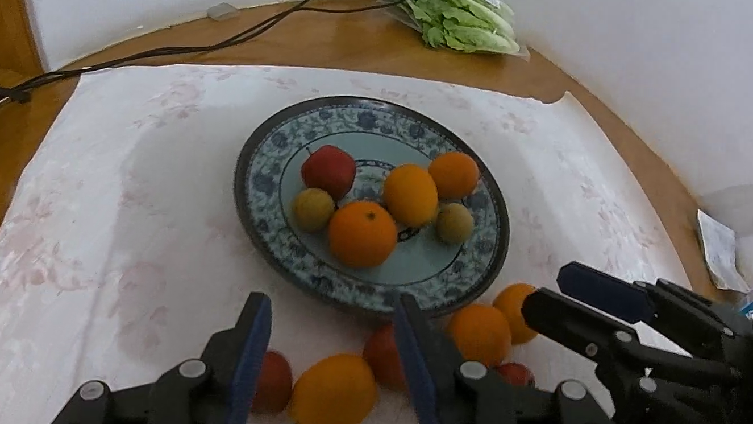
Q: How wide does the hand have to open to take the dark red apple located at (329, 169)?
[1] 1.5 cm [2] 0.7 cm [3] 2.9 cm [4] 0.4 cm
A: 3
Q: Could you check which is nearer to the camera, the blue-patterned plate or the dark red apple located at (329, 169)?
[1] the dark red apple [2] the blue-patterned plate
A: 1
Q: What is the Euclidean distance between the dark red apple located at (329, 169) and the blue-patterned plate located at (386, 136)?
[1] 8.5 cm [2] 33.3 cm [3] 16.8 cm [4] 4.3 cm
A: 1
